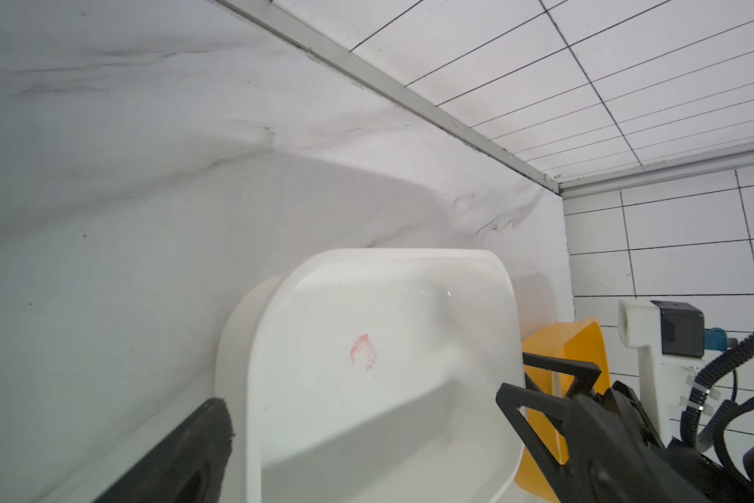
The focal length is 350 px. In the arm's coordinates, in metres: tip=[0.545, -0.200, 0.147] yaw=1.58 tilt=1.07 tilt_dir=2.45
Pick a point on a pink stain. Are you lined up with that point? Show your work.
Pink stain: at (364, 347)
Spot straight below the gripper: (203, 370)
Gap right in the picture ≈ 0.109 m
Gap up in the picture ≈ 0.004 m
Picture right, in the arm's axes = (cos(yaw), sin(yaw)) = (cos(1.58), sin(1.58)) = (-0.009, 1.000)
Picture up, in the arm's axes = (-sin(yaw), cos(yaw)) = (-1.000, -0.009)
Move = gap right * picture right + gap up * picture up = 0.109 * (-0.009, 1.000) + 0.004 * (-1.000, -0.009) = (-0.005, 0.109) m
New position = tip + move = (0.545, -0.200) + (-0.005, 0.109) = (0.540, -0.091) m
Length of the move = sqrt((-0.005)^2 + 0.109^2) = 0.109 m
Lined up (within 0.02 m)? 0.109 >= 0.02, so no
